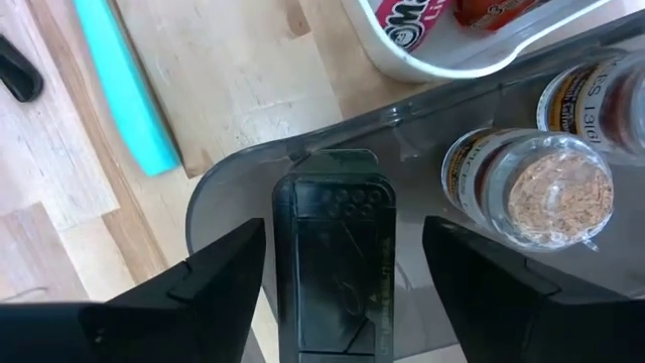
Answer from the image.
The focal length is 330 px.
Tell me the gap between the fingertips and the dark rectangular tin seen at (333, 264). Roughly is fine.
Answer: 0.03 meters
